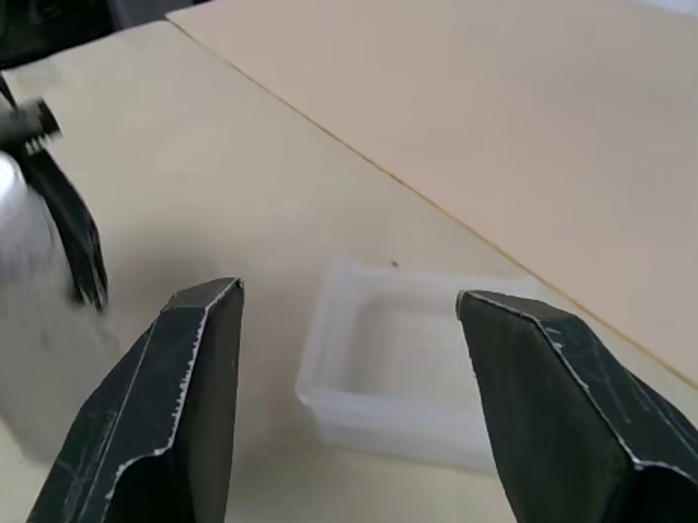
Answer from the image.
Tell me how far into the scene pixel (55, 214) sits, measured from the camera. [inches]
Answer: ~7.7 inches
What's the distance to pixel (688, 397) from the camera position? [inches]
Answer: ~11.6 inches
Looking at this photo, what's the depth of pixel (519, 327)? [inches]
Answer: ~3.3 inches
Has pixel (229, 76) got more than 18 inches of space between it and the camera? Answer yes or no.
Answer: Yes
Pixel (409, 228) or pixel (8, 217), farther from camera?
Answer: Pixel (409, 228)
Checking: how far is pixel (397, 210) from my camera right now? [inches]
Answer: ~16.3 inches
